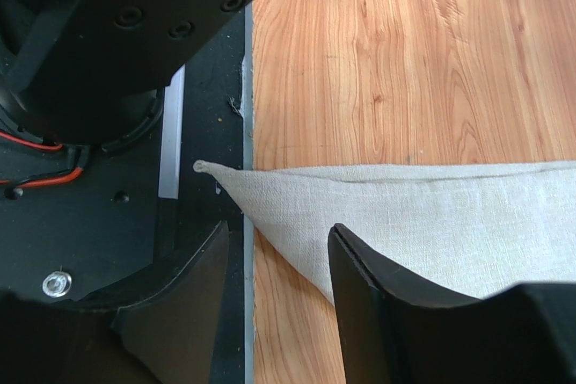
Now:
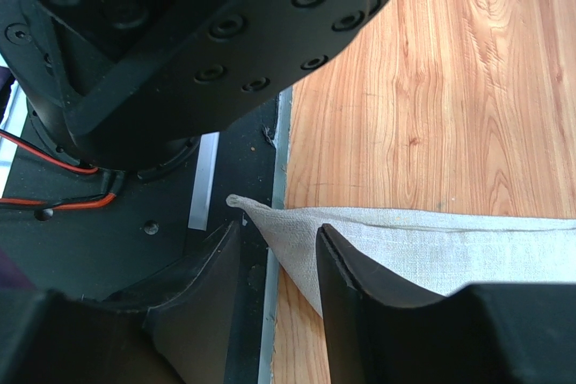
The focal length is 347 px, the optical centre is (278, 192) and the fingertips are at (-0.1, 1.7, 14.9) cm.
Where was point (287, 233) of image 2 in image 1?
[257, 194]
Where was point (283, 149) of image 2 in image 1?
[248, 116]
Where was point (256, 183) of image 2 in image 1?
[226, 152]
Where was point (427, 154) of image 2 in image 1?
[392, 110]
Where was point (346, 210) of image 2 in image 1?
[315, 169]
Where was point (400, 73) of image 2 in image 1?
[359, 34]
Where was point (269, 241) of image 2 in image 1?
[241, 204]
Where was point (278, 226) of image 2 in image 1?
[247, 188]
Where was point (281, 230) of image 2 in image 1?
[251, 192]
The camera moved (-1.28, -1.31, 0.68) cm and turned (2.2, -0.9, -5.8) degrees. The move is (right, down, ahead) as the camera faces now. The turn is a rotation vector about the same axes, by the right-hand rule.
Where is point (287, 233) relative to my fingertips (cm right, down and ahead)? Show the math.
In image 1: (257, 194)
Lens distortion: small
Without the rotation = (257, 194) rotated by (-2.2, 0.9, 5.8) degrees = (262, 205)
Parallax in y = 205 - 233 = -28 px
Pixels from centre = 205 - 192 = 13 px
Depth = (focal length · move down - pixels from centre · move ahead) / parallax = (347 · (-1.31) - 13 · 0.68) / (-28) = (-454.57 - 8.84) / (-28) = -463.41 / (-28) = 16.6 cm
Right of the camera = (x - centre x) · depth / focal length = (287 - 278) · 16.6 / 347 = 0.4 cm
Down from the camera = (y - centre y) · depth / focal length = (233 - 192) · 16.6 / 347 = 2.0 cm
From the fingertips = (right, down, depth) - fingertips = (0.4, 2.0, 16.6) - (-0.1, 1.7, 14.9) = (0.5, 0.3, 1.7) cm
If I closed now, would that point be between the fingertips? maybe
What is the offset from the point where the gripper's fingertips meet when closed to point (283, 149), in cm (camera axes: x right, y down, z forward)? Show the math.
In image 1: (248, 116)
Lens distortion: small
Without the rotation = (248, 116) rotated by (-2.2, 0.9, 5.8) degrees = (261, 128)
Parallax in x = 261 - 283 = -22 px
Pixels from centre = 261 - 278 = -17 px
Depth = (focal length · move right - pixels from centre · move ahead) / parallax = (347 · (-1.28) - (-17) · 0.68) / (-22) = (-444.16 - (-11.56)) / (-22) = -432.6 / (-22) = 19.7 cm
Right of the camera = (x - centre x) · depth / focal length = (283 - 278) · 19.7 / 347 = 0.3 cm
Down from the camera = (y - centre y) · depth / focal length = (149 - 192) · 19.7 / 347 = -2.4 cm
From the fingertips = (right, down, depth) - fingertips = (0.3, -2.4, 19.7) - (-0.1, 1.7, 14.9) = (0.4, -4.1, 4.8) cm
If I closed now, would that point be between the fingertips? no
